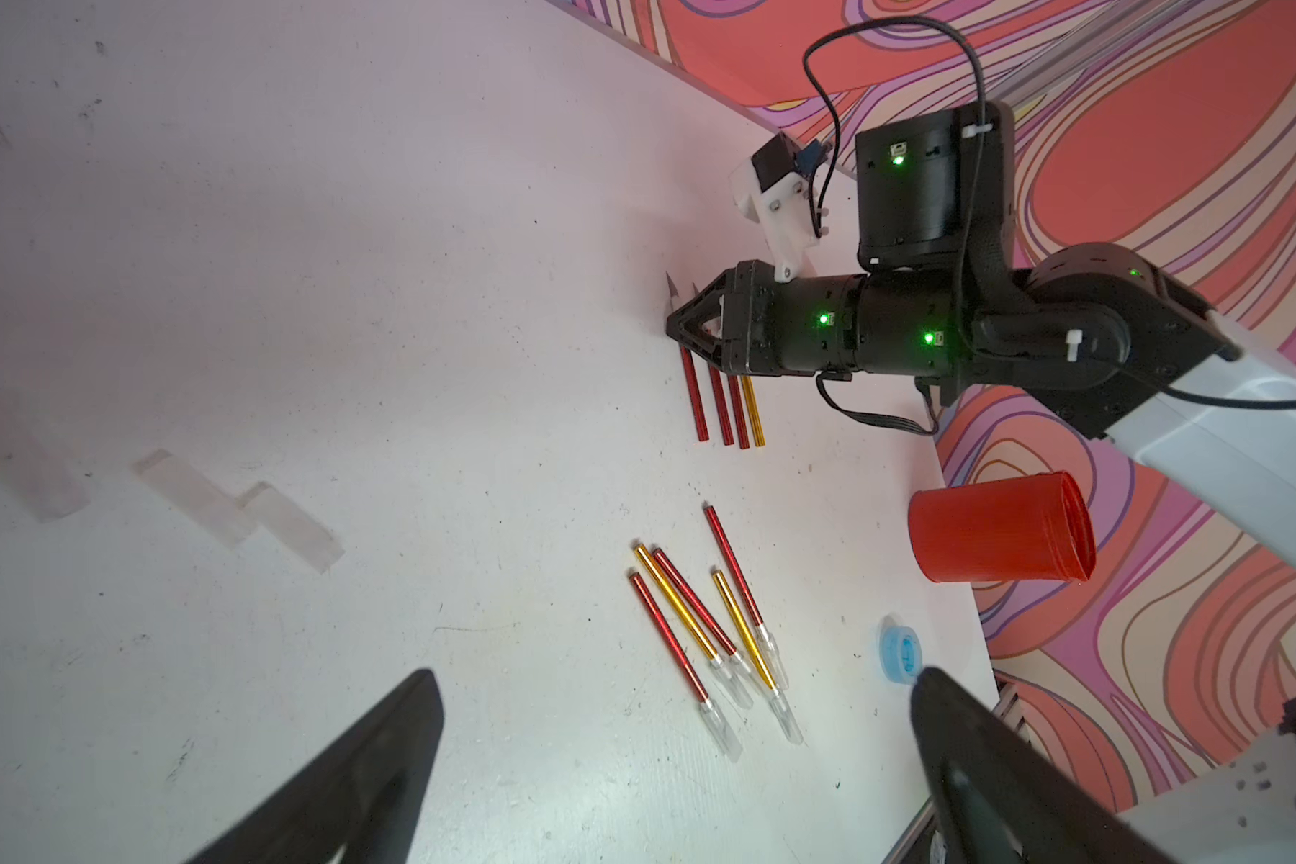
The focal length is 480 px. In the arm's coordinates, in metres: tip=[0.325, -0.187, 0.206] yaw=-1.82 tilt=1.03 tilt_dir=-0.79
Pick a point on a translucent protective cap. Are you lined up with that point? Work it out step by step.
Translucent protective cap: pixel (718, 722)
Where the gripper would land if lowered straight down: (414, 651)
Error right in the picture ~ 0.192 m
Error up in the picture ~ -0.047 m
Picture right, in the arm's axes = (cos(yaw), sin(yaw)) = (cos(-1.82), sin(-1.82)) = (-0.247, -0.969)
Picture up, in the arm's axes = (-sin(yaw), cos(yaw)) = (0.969, -0.247)
Move = error right * picture right + error up * picture up = 0.192 * (-0.247, -0.969) + (-0.047) * (0.969, -0.247) = (-0.093, -0.174) m
Target = tip + move = (0.325, -0.187) + (-0.093, -0.174) = (0.232, -0.361) m
Distance to move = sqrt((-0.093)**2 + (-0.174)**2) = 0.197 m
Lined up (within 0.02 m)? 0.197 >= 0.02, so no
